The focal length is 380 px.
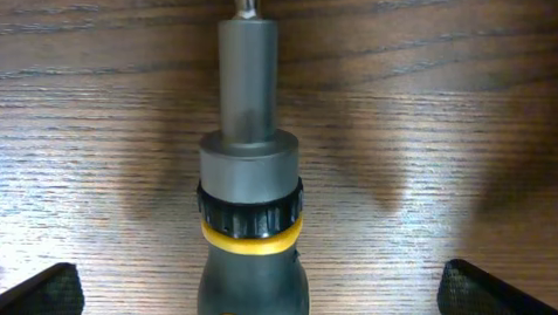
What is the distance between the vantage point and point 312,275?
120mm

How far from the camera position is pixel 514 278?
12.4 centimetres

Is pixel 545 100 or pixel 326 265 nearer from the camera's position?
pixel 545 100

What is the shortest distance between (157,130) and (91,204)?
0.031m

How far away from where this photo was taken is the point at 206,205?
0.082m

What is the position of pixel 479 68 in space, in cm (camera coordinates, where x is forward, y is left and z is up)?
(9.1, -4.8, 2.1)

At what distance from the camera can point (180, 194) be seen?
104 millimetres

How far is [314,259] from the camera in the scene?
117 mm

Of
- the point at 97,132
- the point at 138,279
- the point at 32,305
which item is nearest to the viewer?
the point at 32,305

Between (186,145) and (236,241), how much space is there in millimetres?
30

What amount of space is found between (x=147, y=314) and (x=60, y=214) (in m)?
0.045

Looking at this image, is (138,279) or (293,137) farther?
(138,279)

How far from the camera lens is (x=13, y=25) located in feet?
0.268

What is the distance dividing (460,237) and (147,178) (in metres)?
0.092

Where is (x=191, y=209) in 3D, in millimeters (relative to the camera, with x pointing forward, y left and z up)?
(107, 25, -14)

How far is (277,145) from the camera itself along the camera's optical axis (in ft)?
0.264

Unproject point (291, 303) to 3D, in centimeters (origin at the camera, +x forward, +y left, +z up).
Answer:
(9.2, -0.3, -3.5)

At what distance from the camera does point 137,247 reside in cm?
11.2

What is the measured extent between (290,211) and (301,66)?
0.111 ft

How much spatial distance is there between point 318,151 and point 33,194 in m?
0.080

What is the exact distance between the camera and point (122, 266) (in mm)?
116

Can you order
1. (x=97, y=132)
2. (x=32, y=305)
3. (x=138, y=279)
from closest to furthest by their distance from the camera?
(x=32, y=305) → (x=97, y=132) → (x=138, y=279)

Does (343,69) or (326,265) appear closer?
(343,69)
